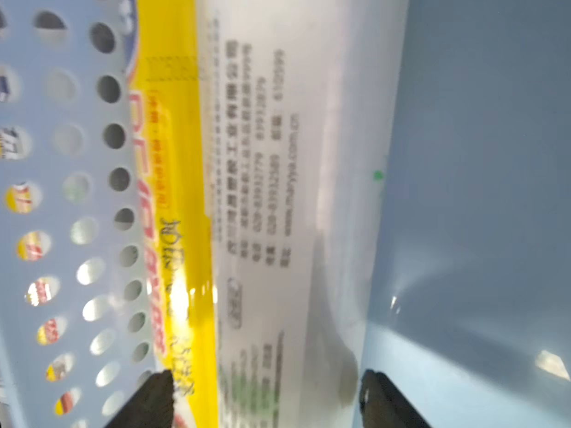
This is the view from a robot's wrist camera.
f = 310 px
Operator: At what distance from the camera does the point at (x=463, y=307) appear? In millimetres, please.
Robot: ~96mm.
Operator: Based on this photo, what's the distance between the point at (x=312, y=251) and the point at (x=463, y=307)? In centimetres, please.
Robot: ~5.6cm.
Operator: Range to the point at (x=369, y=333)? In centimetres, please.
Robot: ~11.2cm.
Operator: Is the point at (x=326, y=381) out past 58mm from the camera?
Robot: Yes.
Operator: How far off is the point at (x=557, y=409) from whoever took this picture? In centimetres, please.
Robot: ~9.1cm.
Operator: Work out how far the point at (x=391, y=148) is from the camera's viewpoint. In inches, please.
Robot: ~3.7in.
